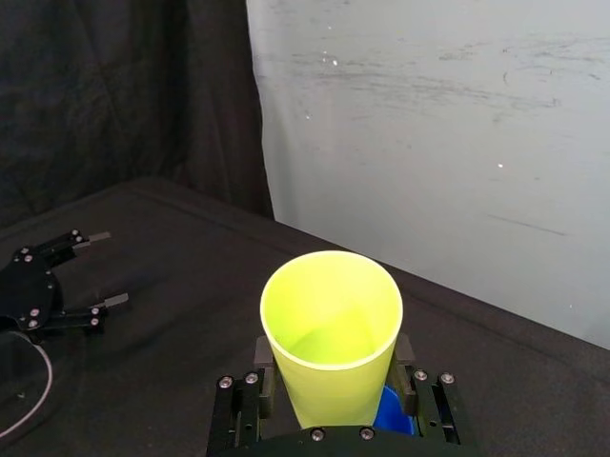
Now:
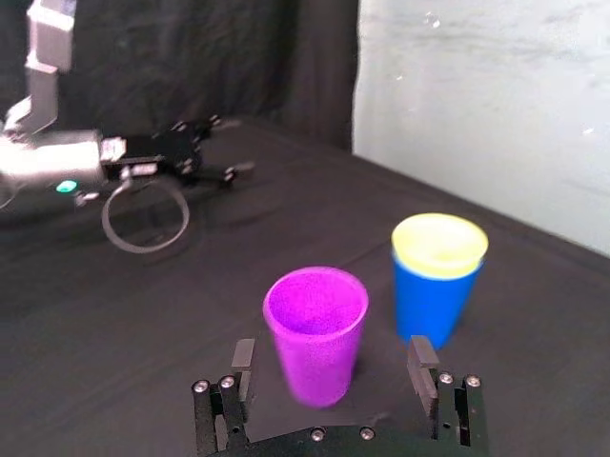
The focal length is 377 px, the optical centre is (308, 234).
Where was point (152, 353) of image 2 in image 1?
out of view
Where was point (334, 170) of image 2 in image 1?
[245, 246]
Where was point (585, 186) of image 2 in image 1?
[508, 218]
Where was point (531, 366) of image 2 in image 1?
out of view
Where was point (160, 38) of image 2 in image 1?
[18, 110]
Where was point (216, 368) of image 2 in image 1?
out of view
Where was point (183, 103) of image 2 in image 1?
[64, 177]
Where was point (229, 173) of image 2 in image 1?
[95, 315]
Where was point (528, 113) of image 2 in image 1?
[441, 149]
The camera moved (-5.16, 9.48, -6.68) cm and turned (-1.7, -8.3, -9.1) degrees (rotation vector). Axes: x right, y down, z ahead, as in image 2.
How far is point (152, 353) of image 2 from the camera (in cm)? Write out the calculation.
Same point in image 1: out of view, so can't triangulate
Depth ≈ 30.5 cm
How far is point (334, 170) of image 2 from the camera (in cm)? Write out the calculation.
Same point in image 1: (245, 246)
Lens distortion: small
With the camera's turn undone = (245, 246) rotated by (1.7, 8.3, 9.1) degrees = (300, 229)
Disparity in y = 229 - 170 = 59 px
Pixels from centre = 229 - 234 = -5 px
Depth = (focal length * move down - pixels from centre * move ahead) / disparity = (377 * 9.48 - (-5) * (-6.68)) / 59 = (3573.96 - 33.4) / 59 = 3540.56 / 59 = 60.0 cm
